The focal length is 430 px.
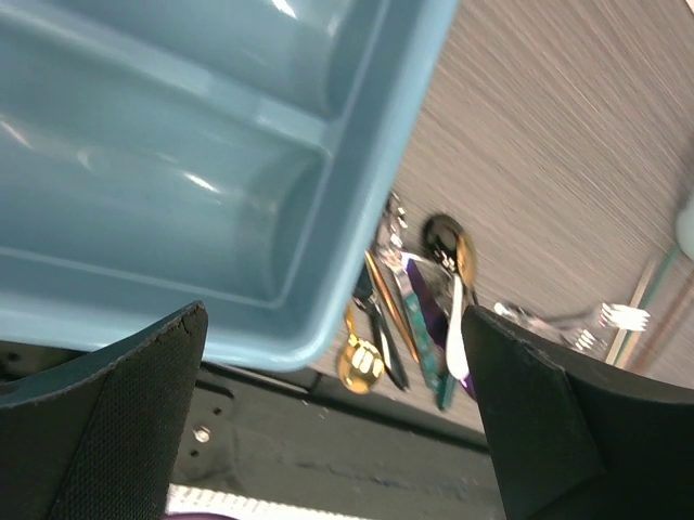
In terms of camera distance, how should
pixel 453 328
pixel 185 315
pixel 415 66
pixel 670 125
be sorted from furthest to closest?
pixel 670 125 > pixel 453 328 > pixel 415 66 > pixel 185 315

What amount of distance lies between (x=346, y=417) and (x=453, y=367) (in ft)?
0.354

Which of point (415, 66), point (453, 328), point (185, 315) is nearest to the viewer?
point (185, 315)

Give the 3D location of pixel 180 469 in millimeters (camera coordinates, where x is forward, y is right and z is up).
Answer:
(340, -135, -167)

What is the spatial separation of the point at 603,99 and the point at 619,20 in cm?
6.5

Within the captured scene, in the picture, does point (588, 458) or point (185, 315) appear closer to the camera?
point (588, 458)

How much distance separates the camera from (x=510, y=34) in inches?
13.26

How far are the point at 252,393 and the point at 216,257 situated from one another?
12.1 cm

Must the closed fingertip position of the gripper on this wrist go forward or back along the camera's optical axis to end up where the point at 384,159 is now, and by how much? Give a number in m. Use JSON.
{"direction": "forward", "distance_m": 0.079}

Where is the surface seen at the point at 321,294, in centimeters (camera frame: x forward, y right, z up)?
(24.0, -1.5, -1.8)

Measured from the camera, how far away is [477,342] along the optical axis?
136mm

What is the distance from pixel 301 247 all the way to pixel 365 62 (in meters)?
0.120

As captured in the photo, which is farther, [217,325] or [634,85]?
[634,85]

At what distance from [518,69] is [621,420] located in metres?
0.351

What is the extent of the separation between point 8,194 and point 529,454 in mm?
297

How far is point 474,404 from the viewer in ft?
1.476

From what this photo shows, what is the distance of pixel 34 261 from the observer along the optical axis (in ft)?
0.829

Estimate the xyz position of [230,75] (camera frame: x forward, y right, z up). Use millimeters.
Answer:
(268, -75, 119)

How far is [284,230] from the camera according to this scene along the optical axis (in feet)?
0.958

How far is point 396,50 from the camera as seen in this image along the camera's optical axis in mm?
230

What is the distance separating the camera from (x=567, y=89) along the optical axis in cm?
37.3

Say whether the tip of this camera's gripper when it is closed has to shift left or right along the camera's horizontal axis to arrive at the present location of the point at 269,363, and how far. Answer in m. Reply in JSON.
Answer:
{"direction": "left", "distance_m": 0.041}

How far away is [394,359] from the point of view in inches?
15.05

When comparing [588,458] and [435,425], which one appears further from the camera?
[435,425]

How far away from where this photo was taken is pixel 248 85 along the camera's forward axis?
0.274 metres

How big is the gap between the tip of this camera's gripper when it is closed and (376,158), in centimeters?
11.0

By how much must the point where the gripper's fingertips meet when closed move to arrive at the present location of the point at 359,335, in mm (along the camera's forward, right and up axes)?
(220, 13, -45)
